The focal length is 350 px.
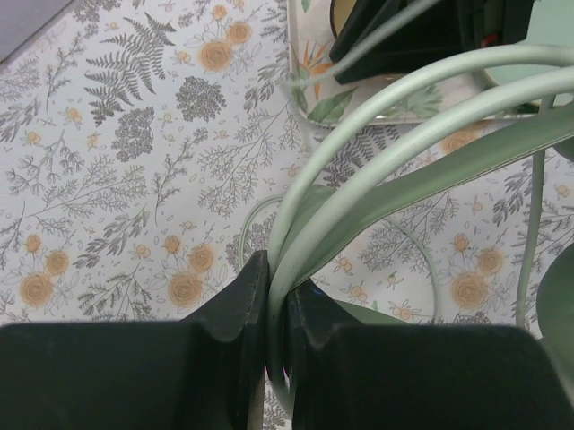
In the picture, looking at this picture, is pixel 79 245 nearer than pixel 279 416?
No

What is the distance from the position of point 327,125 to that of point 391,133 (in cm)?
7.7

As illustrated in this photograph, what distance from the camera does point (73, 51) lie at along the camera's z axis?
44.4cm

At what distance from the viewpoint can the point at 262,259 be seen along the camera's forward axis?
131 mm

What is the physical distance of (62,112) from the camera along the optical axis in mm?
437

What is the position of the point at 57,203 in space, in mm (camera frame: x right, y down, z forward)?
(-272, -18, 427)

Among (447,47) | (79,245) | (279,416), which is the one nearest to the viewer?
(447,47)

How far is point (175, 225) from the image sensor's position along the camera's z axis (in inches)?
16.50

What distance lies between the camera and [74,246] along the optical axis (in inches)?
16.60

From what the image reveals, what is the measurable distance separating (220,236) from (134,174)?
0.132 meters

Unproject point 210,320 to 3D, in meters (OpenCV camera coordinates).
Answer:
(-0.016, 0.023, 0.079)

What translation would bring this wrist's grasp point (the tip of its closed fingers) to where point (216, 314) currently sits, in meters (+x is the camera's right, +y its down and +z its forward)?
(-0.013, 0.005, -0.067)

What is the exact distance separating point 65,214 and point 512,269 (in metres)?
0.533

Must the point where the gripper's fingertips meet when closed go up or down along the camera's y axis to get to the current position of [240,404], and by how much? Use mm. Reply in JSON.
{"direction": "down", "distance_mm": 18}

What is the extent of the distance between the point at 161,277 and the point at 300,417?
0.369 metres

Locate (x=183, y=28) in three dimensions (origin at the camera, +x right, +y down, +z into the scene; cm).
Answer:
(-12.2, -24.0, 44.1)

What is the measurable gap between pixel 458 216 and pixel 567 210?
125 millimetres

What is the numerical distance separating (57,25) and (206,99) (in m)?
0.223

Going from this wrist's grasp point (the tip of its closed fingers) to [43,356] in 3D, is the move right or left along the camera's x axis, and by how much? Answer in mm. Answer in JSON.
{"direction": "left", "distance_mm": 21}

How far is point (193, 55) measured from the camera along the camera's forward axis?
43.7cm

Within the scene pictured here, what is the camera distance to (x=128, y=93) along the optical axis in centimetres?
43.6

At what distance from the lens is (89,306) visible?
0.415 meters

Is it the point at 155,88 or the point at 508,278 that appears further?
the point at 155,88

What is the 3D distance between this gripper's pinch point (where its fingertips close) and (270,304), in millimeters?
47

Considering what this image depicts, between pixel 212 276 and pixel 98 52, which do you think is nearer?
pixel 212 276

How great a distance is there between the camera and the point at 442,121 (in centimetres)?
8.7

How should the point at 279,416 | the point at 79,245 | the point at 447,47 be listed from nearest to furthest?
1. the point at 447,47
2. the point at 279,416
3. the point at 79,245
